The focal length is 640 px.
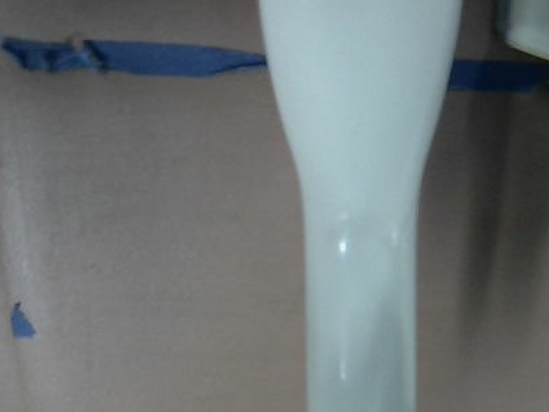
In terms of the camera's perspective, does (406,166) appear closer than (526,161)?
Yes

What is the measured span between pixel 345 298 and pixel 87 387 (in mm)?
153

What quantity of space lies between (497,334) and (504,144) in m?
0.080

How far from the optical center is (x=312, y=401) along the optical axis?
0.472 feet

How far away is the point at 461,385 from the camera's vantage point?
25.9 cm

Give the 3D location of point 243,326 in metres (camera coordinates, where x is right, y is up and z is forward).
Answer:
(-0.012, -0.046, 0.244)

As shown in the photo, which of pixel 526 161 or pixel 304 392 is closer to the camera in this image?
pixel 526 161

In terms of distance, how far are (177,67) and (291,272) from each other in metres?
0.083

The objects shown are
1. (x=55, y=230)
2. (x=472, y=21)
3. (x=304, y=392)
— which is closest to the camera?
(x=472, y=21)

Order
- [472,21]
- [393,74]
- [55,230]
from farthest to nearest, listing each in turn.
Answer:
1. [55,230]
2. [472,21]
3. [393,74]

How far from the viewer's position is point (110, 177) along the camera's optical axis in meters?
0.220

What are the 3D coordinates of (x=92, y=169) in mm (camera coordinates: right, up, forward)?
(-61, 12, 219)

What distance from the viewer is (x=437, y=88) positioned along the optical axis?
0.137 meters

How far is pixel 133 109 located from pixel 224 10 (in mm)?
43

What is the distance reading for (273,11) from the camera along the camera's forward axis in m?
0.136

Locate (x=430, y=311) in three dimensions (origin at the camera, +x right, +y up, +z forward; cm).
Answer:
(6.1, -4.1, 24.5)

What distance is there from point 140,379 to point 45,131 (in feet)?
0.334

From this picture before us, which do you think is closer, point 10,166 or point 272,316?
point 10,166

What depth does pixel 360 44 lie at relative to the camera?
0.419 ft

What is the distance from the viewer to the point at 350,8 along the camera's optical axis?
127mm

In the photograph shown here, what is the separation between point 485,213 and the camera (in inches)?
9.07

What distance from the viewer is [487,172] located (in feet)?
0.736

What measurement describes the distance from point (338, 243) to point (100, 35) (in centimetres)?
11.1
